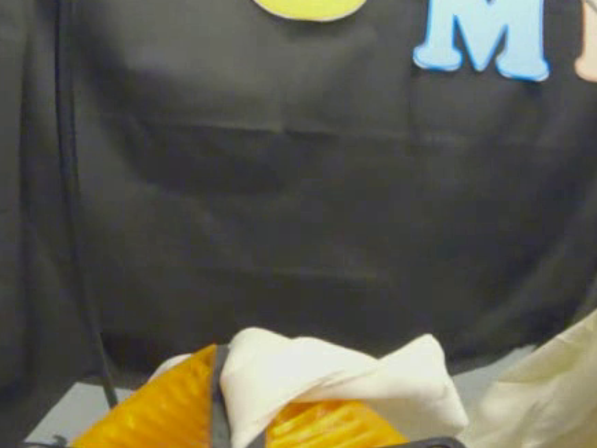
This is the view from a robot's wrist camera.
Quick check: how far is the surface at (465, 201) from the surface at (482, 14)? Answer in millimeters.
510 millimetres
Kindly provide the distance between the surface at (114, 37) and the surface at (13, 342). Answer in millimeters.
862 millimetres
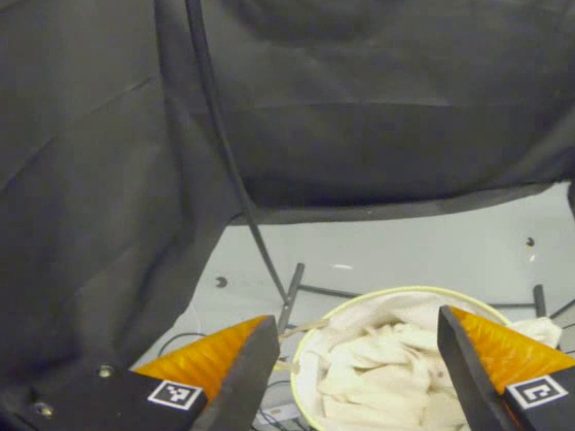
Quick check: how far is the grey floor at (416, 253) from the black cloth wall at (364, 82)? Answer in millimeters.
682 millimetres
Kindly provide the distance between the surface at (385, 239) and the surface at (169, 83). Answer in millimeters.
937 millimetres
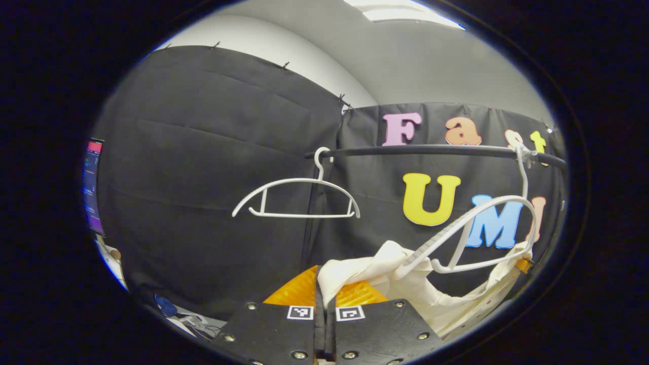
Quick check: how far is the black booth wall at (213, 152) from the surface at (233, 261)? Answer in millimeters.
686 millimetres
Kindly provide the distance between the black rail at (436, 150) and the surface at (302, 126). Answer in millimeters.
983 millimetres
